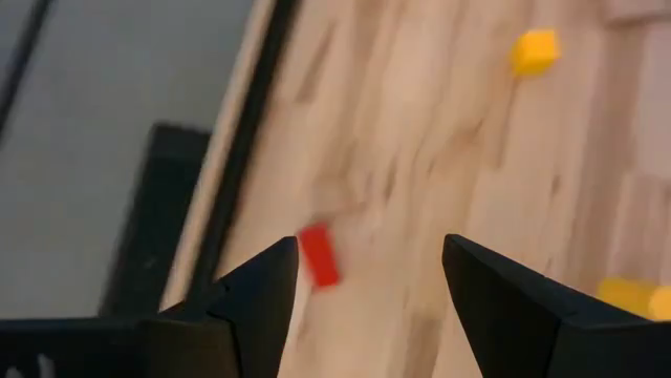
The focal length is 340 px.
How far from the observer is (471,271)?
3.43 inches

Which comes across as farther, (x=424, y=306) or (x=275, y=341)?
(x=424, y=306)

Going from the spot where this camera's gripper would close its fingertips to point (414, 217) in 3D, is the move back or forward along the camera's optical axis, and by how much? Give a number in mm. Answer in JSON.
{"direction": "forward", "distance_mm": 225}

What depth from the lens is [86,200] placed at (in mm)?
1154

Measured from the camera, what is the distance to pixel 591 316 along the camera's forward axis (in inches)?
2.28

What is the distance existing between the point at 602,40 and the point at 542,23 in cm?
6.0

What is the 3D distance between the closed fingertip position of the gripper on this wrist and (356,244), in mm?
230

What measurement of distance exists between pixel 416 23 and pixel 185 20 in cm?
117.1

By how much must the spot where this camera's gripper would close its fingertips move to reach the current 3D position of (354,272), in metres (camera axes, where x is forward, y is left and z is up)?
(0.223, -0.006, -0.059)

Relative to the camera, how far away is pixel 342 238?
33.9 centimetres

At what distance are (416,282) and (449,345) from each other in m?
0.064

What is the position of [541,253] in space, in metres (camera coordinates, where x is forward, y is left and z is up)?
(0.318, -0.191, -0.058)

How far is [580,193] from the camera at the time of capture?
322mm

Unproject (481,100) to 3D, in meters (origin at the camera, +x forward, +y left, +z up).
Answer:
(0.345, -0.146, 0.094)

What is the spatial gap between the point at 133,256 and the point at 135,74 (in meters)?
0.886

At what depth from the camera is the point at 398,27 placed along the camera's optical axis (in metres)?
0.365

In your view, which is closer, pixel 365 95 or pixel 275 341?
pixel 275 341

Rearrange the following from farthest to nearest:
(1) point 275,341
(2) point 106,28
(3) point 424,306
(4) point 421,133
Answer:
(2) point 106,28
(4) point 421,133
(3) point 424,306
(1) point 275,341

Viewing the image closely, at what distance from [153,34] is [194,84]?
267 millimetres

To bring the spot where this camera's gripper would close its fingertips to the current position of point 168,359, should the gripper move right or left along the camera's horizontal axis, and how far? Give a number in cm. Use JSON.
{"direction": "left", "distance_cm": 3.1}

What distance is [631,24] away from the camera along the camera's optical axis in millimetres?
340

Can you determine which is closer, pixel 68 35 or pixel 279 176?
pixel 279 176

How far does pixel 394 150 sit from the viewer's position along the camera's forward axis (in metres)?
0.347

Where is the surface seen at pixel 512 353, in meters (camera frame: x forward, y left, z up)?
(0.071, -0.037, -0.034)

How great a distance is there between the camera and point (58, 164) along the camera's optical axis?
119.2cm

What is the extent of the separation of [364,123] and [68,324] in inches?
13.16

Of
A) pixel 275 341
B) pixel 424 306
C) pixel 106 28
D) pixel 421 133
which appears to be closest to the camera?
pixel 275 341
